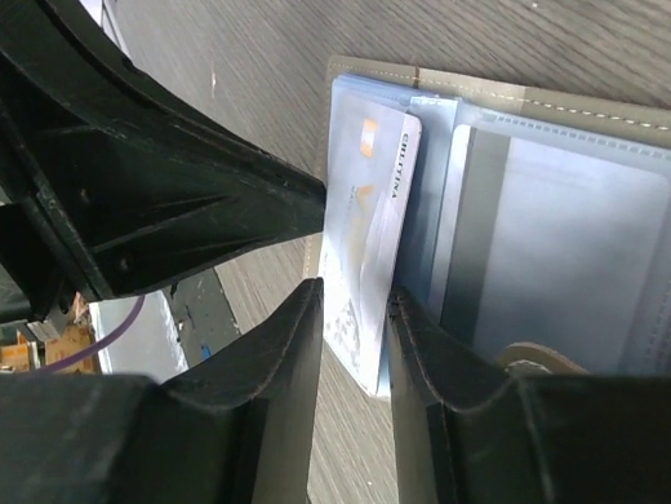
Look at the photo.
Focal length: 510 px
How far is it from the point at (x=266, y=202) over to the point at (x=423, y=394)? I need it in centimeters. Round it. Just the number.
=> 12
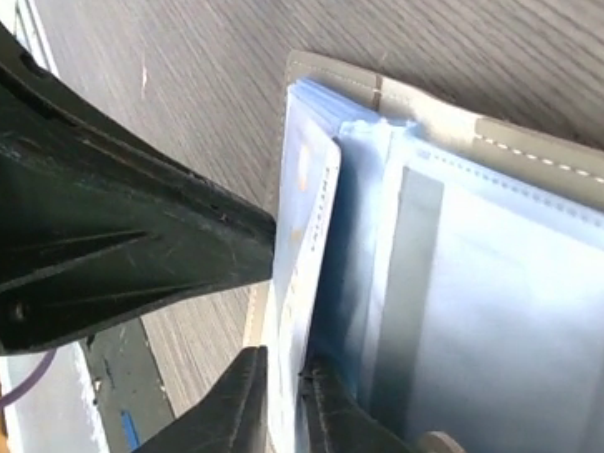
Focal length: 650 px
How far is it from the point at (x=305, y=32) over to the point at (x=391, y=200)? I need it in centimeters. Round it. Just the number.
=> 8
